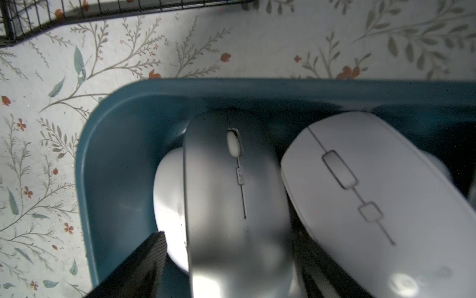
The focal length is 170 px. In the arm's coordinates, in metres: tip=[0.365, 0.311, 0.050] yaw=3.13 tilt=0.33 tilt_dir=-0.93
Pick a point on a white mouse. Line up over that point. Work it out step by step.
White mouse: pixel (167, 195)
Where the gripper would land: (232, 241)
Error right in the image ~ -0.046 m
Error up in the image ~ 0.016 m
Image right, in the arm's axes = (cos(yaw), sin(yaw)) = (cos(3.13), sin(3.13)) = (-1.000, 0.012)
Image up, in the arm's axes = (-sin(yaw), cos(yaw)) = (-0.012, -1.000)
Move = error right * image right + error up * image up = -0.046 * (-1.000, 0.012) + 0.016 * (-0.012, -1.000) = (0.046, -0.017) m
Goal = tip + move = (0.365, 0.311) + (0.046, -0.017) = (0.411, 0.294) m
Distance to move = sqrt(0.046**2 + (-0.017)**2) = 0.049 m
Lined up before the move (within 0.02 m)? 0.049 >= 0.02, so no
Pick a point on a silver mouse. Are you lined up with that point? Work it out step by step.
Silver mouse: pixel (227, 181)
Where the gripper would land: (232, 241)
Error right in the image ~ -0.002 m
Error up in the image ~ 0.036 m
Image right, in the arm's axes = (cos(yaw), sin(yaw)) = (cos(3.13), sin(3.13)) = (-1.000, 0.012)
Image up, in the arm's axes = (-sin(yaw), cos(yaw)) = (-0.012, -1.000)
Move = error right * image right + error up * image up = -0.002 * (-1.000, 0.012) + 0.036 * (-0.012, -1.000) = (0.002, -0.036) m
Goal = tip + move = (0.365, 0.311) + (0.002, -0.036) = (0.367, 0.275) m
Distance to move = sqrt(0.002**2 + (-0.036)**2) = 0.036 m
Lined up (within 0.02 m)? 0.036 >= 0.02, so no
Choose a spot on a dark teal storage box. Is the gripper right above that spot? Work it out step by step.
Dark teal storage box: pixel (113, 159)
Where the gripper would land: (232, 241)
Error right in the image ~ -0.063 m
Error up in the image ~ 0.044 m
Image right, in the arm's axes = (cos(yaw), sin(yaw)) = (cos(3.13), sin(3.13)) = (-1.000, 0.012)
Image up, in the arm's axes = (-sin(yaw), cos(yaw)) = (-0.012, -1.000)
Move = error right * image right + error up * image up = -0.063 * (-1.000, 0.012) + 0.044 * (-0.012, -1.000) = (0.062, -0.045) m
Goal = tip + move = (0.365, 0.311) + (0.062, -0.045) = (0.427, 0.266) m
Distance to move = sqrt(0.062**2 + (-0.045)**2) = 0.077 m
Lined up (within 0.02 m)? 0.077 >= 0.02, so no
